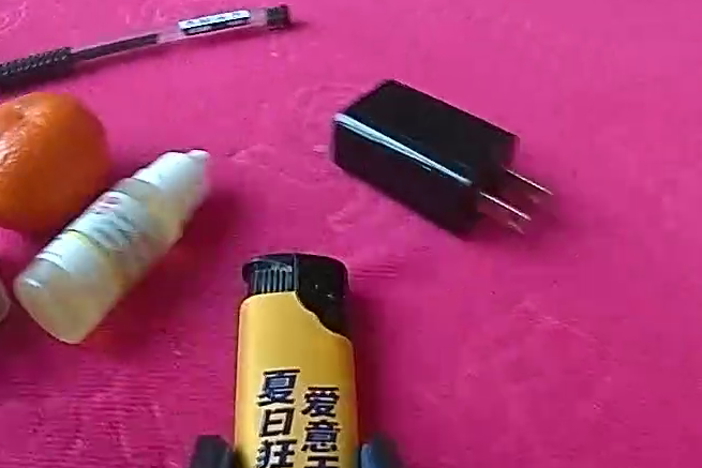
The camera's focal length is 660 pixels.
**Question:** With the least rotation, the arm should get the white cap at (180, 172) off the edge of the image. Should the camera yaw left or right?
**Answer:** right

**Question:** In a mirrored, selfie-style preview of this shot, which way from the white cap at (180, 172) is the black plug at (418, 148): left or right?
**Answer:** left

